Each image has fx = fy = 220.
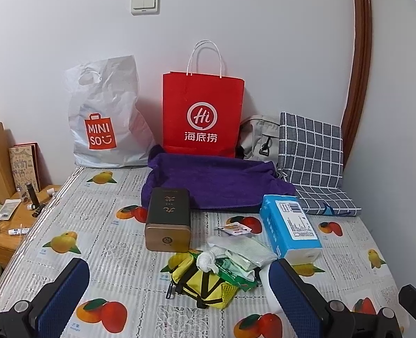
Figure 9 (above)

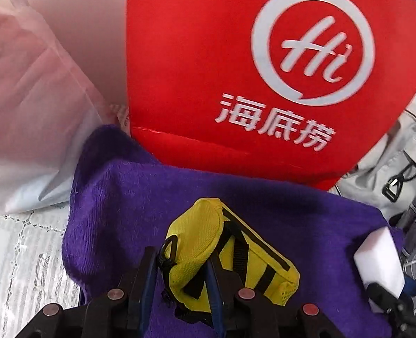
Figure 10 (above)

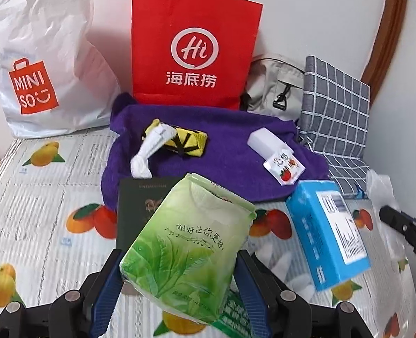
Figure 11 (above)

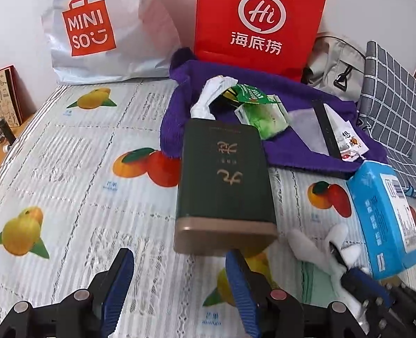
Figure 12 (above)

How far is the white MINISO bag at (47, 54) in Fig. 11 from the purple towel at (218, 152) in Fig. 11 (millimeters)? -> 333 millimetres
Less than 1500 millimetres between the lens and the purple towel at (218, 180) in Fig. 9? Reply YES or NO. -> YES
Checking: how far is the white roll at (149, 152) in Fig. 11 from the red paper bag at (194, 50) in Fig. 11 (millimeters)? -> 211 millimetres
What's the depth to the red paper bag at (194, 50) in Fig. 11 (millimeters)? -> 354 millimetres
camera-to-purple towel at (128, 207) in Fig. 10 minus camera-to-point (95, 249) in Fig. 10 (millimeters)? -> 37 millimetres
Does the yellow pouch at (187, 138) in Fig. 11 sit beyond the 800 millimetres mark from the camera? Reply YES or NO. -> NO
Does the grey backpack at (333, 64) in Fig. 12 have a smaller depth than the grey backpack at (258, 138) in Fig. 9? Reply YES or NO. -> YES
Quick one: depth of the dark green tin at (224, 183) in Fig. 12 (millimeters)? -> 169 millimetres
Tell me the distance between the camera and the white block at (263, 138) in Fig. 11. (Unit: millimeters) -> 402 millimetres
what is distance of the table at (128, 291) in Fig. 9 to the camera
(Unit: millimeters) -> 284 millimetres
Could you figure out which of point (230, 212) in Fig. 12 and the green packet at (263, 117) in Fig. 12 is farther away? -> the green packet at (263, 117) in Fig. 12
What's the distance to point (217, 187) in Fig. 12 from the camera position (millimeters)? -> 166 millimetres
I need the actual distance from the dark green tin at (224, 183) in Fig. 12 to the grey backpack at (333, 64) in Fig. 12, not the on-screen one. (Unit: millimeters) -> 420 millimetres
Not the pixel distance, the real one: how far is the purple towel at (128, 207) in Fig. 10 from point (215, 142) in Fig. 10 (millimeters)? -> 87 millimetres
